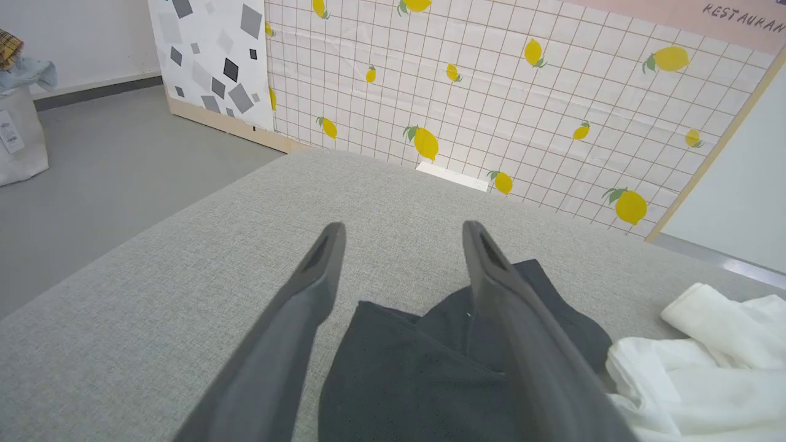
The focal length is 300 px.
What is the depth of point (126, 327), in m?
0.191
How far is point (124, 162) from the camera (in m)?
1.012
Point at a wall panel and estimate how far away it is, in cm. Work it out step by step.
Position in the image: (522, 110)
Opposite edges: (270, 27), (712, 147)
Size in pixels = sqrt((712 - 270)^2 + (147 - 27)^2) = 458 px
Actual size ≈ 124.6 cm
Distance from the camera = focal length * actual size / size in pixels = 300 * 124.6 / 458 = 81.6 cm
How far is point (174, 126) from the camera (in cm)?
126.6
